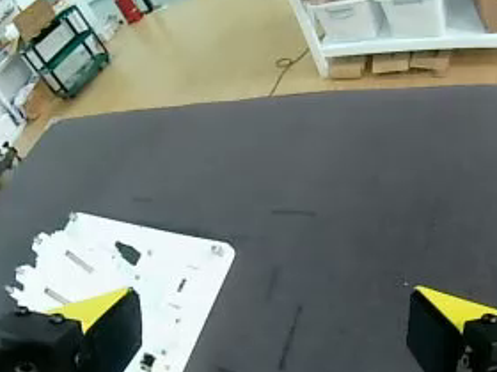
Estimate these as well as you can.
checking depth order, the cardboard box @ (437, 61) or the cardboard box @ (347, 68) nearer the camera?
cardboard box @ (437, 61)
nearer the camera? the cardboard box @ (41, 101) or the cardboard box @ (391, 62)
cardboard box @ (391, 62)
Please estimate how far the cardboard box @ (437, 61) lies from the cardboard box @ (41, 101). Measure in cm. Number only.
331.8
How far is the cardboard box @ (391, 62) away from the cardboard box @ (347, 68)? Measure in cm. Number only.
20.6
